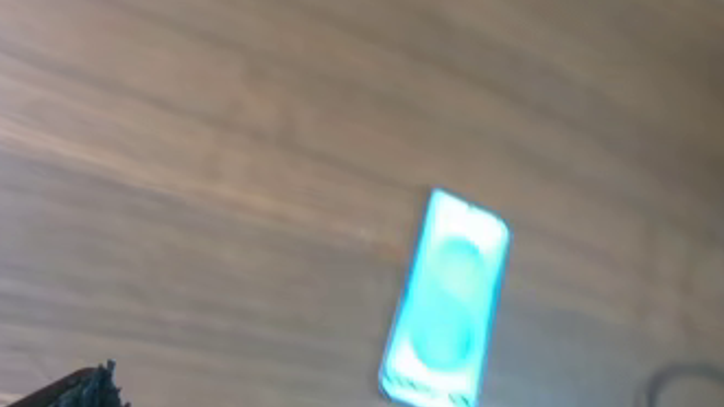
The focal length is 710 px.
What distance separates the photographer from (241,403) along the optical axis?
1.404 ft

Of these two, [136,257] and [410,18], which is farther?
[410,18]

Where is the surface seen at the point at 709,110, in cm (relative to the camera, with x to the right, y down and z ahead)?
(35.3, -9.4, 67.5)

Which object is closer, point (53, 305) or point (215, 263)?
point (53, 305)

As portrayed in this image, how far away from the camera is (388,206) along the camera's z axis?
1.620 feet

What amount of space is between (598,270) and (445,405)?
18.0cm

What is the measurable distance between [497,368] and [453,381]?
3.8 cm

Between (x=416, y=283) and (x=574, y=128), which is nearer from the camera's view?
(x=416, y=283)

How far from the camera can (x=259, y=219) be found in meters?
0.45

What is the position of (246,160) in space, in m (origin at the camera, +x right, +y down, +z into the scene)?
(-0.070, -0.027, 0.457)

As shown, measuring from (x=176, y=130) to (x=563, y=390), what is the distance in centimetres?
33.1

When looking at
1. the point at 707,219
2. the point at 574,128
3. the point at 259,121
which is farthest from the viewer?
the point at 707,219

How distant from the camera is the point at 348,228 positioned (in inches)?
18.83

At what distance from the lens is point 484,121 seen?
1.790ft

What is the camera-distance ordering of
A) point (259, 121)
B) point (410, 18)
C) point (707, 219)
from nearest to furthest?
point (259, 121) < point (410, 18) < point (707, 219)

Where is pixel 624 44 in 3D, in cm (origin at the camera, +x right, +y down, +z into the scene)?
(24.8, -15.0, 63.8)

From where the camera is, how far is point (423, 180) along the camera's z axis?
1.674ft

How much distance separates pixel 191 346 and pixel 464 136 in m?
0.24

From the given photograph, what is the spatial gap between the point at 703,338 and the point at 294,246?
0.39 metres

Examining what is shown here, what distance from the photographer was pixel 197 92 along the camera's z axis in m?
0.45

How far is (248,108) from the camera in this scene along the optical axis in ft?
1.52

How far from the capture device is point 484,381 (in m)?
0.50

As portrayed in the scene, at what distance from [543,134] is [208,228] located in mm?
282
